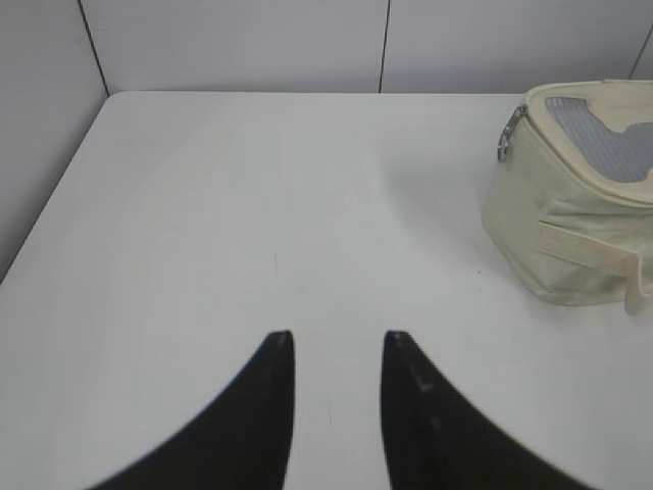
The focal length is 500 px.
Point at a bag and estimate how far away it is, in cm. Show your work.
Pixel: (555, 221)
Opposite edges: (567, 83), (567, 305)
Size in pixels = 305 - 83 = 222 px
True size ~ 19.6 cm
Depth = focal length * true size / size in pixels = 500 * 19.6 / 222 = 44.1 cm
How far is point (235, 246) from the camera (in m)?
0.497
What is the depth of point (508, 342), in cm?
42.3
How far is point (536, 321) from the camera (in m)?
0.440
